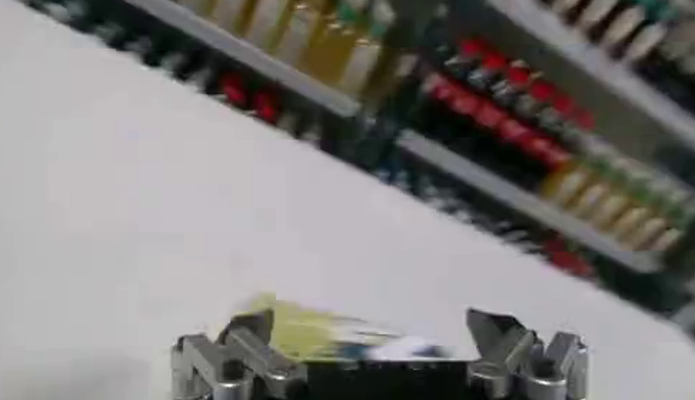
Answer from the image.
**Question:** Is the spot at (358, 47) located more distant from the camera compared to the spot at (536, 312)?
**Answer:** yes

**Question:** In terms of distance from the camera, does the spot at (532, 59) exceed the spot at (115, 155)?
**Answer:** yes

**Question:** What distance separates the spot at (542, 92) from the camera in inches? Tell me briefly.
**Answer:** 44.0 inches, roughly.

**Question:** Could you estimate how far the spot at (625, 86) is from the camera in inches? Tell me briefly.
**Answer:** The depth is 43.5 inches.

